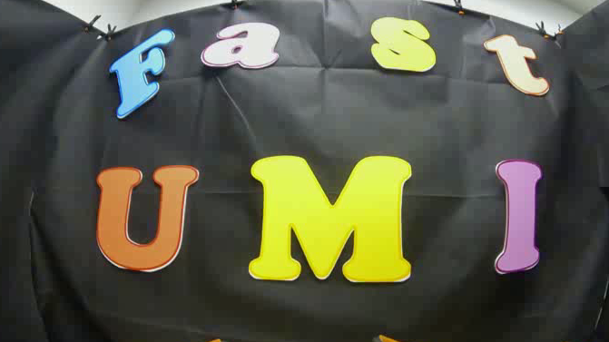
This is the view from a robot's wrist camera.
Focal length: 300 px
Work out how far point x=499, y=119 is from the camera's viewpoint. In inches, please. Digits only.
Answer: 23.9
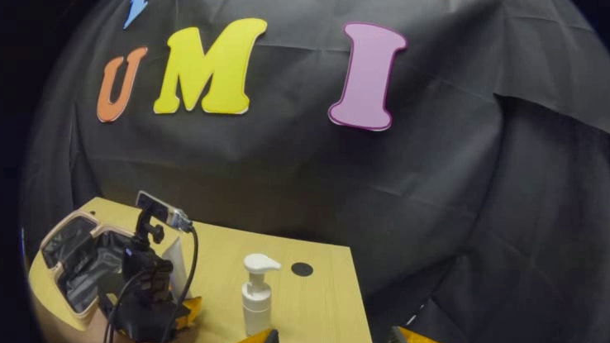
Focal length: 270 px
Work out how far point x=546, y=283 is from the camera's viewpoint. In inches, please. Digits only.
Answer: 17.3
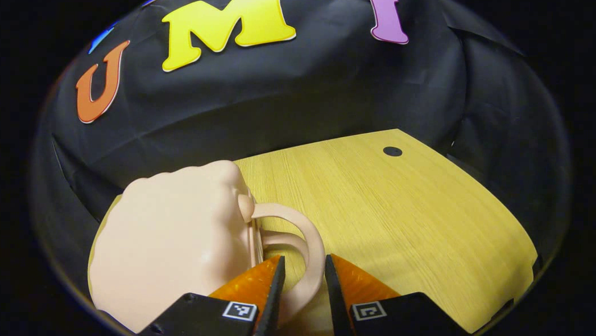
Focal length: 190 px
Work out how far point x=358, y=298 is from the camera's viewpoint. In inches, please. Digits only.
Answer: 2.7
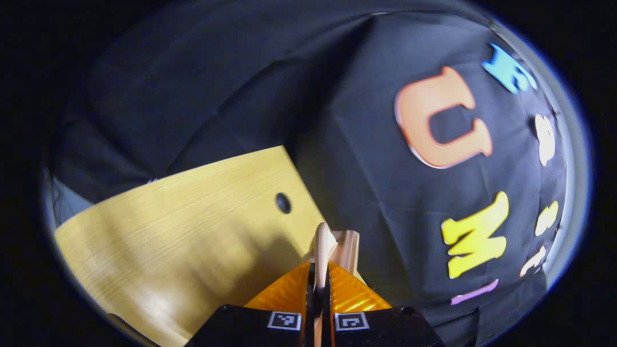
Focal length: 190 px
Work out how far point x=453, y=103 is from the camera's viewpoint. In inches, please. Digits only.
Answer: 12.4
